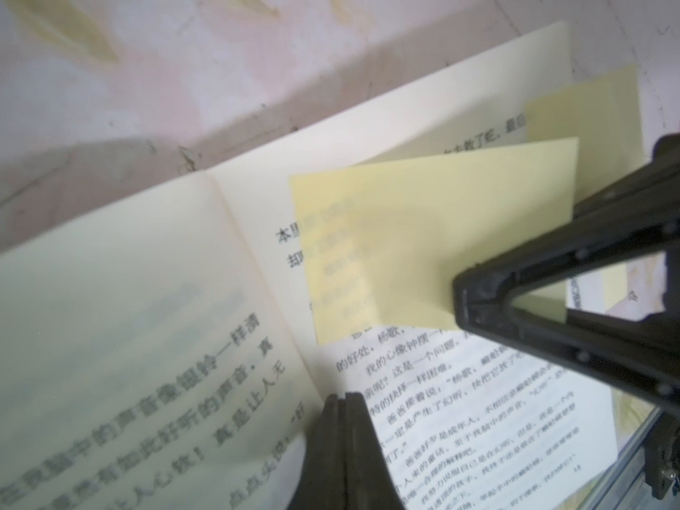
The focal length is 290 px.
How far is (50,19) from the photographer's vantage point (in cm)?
6.7

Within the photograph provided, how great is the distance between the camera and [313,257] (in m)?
0.093

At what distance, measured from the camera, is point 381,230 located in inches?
3.76

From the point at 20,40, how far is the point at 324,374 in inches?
4.56

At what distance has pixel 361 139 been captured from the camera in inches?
3.74

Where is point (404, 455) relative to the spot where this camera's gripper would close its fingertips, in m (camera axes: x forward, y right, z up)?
(0.020, 0.024, -0.027)

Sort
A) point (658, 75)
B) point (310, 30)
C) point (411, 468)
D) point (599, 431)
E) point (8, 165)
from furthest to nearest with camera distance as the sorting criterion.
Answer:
point (658, 75) > point (599, 431) > point (411, 468) > point (310, 30) > point (8, 165)

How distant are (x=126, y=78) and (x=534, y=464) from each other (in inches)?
8.20

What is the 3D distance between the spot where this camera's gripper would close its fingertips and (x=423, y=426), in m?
0.042

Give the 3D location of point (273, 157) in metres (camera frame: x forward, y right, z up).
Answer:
(0.085, -0.020, 0.028)

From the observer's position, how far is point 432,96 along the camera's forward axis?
104mm

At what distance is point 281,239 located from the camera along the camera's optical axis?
89 millimetres

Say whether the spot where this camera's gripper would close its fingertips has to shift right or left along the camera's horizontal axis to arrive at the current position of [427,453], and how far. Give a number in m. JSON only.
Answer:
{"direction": "right", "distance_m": 0.034}

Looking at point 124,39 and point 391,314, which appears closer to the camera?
point 124,39

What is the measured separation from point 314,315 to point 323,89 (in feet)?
0.230

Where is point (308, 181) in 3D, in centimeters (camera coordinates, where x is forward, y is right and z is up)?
(9.0, -1.0, 2.2)

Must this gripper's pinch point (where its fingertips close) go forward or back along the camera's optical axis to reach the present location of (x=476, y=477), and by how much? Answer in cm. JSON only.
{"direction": "forward", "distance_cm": 3.0}

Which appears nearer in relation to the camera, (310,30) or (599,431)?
(310,30)

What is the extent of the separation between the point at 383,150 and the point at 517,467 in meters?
0.146

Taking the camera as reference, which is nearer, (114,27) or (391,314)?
(114,27)

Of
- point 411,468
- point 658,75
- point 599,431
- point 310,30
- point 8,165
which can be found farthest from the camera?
point 658,75

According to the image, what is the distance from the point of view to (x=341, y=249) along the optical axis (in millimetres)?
95

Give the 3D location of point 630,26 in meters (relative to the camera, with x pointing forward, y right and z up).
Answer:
(0.176, 0.185, 0.136)

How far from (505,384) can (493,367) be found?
0.010 meters

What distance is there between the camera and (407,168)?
0.303 ft

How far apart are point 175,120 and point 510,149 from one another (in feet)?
0.316

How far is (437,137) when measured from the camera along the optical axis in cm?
10.5
